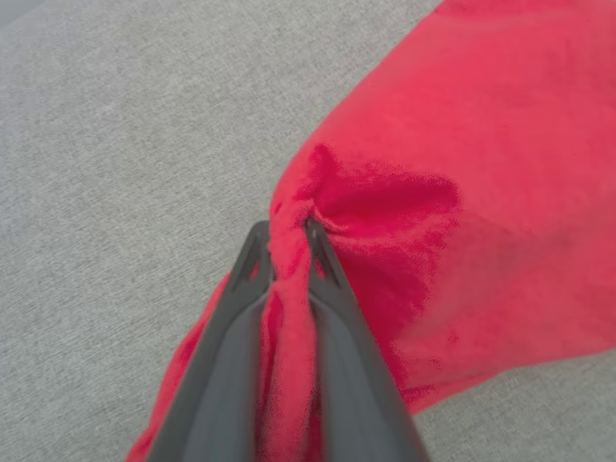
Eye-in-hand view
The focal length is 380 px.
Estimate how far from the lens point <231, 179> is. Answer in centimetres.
18.6cm

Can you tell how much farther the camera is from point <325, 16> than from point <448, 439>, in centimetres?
4.4cm

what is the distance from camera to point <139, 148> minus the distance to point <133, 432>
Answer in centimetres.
3.0cm

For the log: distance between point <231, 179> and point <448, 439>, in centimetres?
14.7cm

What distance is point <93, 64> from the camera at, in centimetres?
21.5cm

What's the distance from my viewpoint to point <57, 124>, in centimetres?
20.6cm

